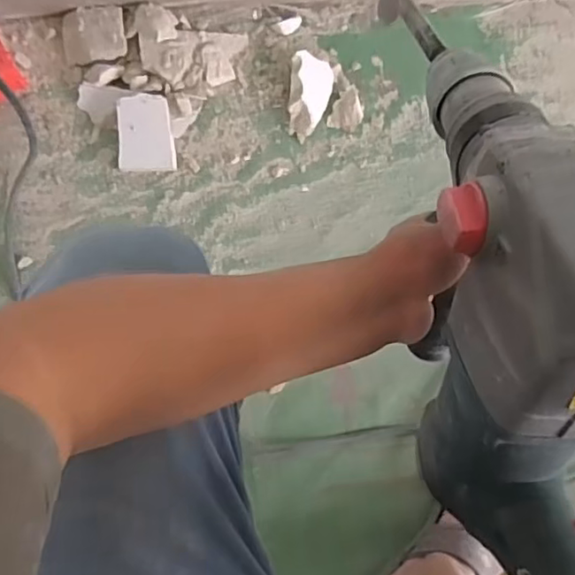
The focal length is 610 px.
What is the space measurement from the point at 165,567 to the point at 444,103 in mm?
349

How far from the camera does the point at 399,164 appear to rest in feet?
2.55

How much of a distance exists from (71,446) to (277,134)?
56.5 cm

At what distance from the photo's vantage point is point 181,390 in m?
0.31

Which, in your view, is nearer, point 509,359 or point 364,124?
point 509,359

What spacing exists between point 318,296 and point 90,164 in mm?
482

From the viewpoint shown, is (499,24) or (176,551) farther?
(499,24)

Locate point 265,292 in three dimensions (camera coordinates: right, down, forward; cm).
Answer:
(-1.2, 0.3, 33.0)

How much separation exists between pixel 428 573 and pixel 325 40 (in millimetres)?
648

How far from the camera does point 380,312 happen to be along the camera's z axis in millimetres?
374

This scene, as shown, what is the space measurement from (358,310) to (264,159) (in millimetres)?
433

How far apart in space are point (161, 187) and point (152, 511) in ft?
1.50

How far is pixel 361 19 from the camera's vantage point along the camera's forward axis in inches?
30.74

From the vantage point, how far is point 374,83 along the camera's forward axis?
78.1cm

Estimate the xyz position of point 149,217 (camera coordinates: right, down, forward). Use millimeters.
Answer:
(-167, -85, 733)

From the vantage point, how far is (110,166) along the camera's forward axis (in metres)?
0.73

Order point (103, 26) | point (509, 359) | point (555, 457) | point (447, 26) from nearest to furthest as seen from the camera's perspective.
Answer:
1. point (509, 359)
2. point (555, 457)
3. point (103, 26)
4. point (447, 26)

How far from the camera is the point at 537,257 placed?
11.67 inches

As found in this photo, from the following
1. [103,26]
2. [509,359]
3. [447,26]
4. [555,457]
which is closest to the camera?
[509,359]

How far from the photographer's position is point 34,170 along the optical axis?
28.12 inches

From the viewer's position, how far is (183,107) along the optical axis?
28.65 inches

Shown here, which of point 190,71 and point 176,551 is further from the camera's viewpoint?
point 190,71

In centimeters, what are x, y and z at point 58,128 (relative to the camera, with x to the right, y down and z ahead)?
(-27.4, -19.0, 72.5)
